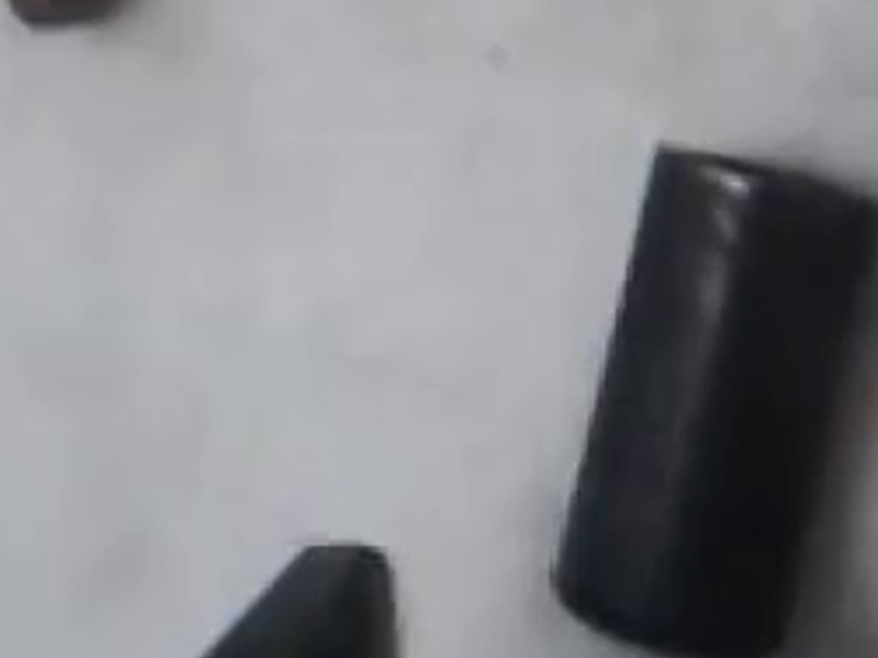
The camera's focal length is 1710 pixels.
- Depth comparison between the loose sleeve at (718, 404) and the white cloth at (355, 127): which is farther?
- The white cloth.
- From end to end, how long is the loose sleeve at (718, 404)? Use cm.
- 3.4 cm.
- What's the actual width across the loose sleeve at (718, 404)? Use cm.
- 1.7 cm.
